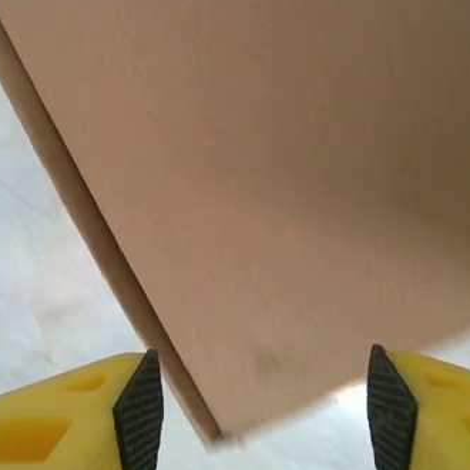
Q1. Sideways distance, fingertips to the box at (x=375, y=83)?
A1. 2.5 cm to the right.

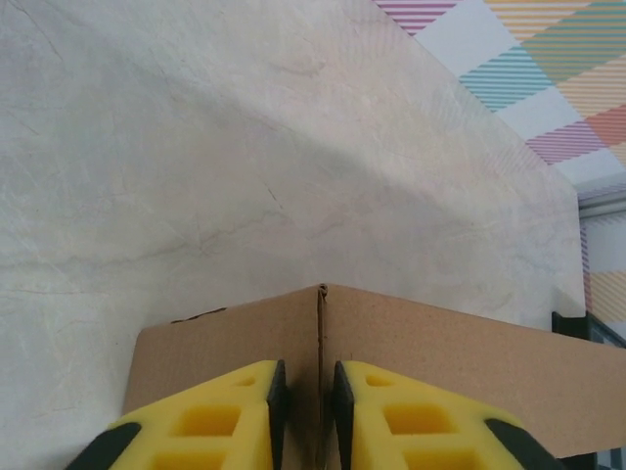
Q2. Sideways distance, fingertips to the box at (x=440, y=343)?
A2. 4.4 cm to the right.

